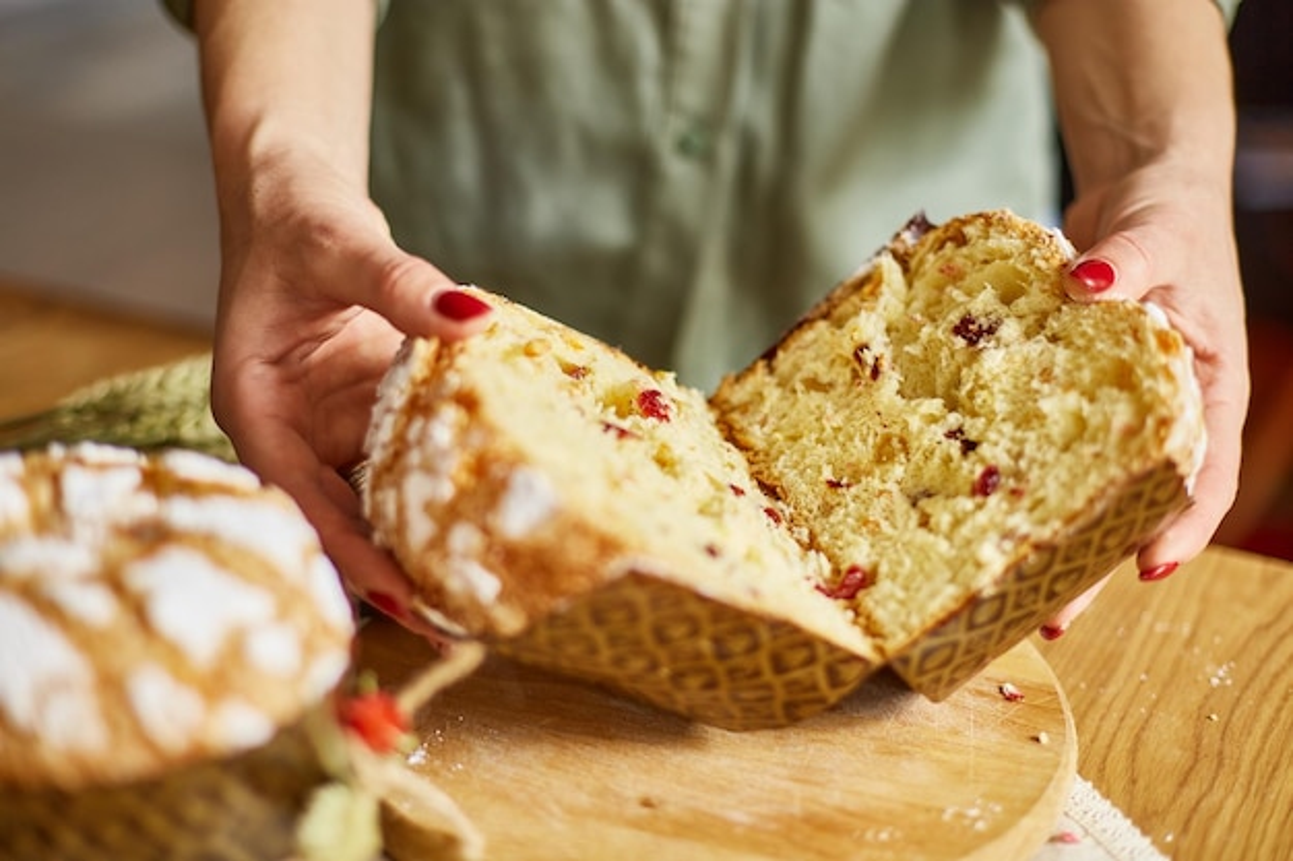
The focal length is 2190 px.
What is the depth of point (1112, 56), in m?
0.779
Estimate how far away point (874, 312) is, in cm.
67.4
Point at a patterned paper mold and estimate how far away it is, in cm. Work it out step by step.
Position in the image: (692, 655)
Edge pixels: (502, 643), (854, 684)
Apparent size = sqrt((854 - 502)^2 + (684 - 643)^2) = 354 px
True size: about 9.3 cm
Depth = focal length * true size / apparent size = 2190 * 9.3 / 354 = 57.5 cm
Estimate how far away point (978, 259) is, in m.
0.663
